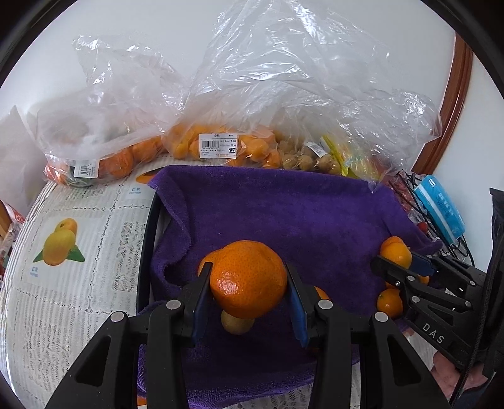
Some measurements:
how wide would u say the mandarin at pixel <247, 278> is
Use cm.
Approx. 4.0 centimetres
Could you work out the distance between the purple towel at pixel <283, 214> and the mandarin at pixel <247, 278> in cm?
Approx. 14.4 centimetres
